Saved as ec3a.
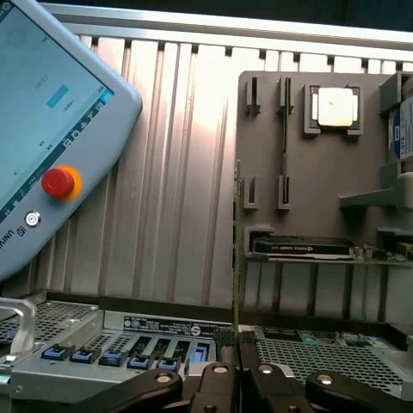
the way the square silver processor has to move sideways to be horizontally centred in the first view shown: left.
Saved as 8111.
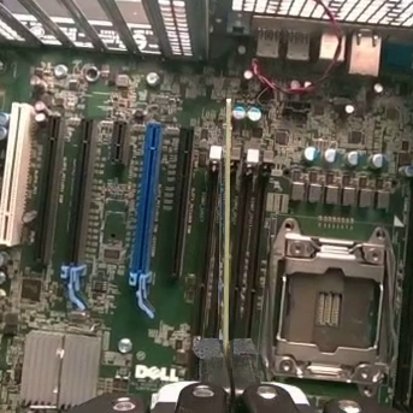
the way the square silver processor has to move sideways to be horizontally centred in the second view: left.
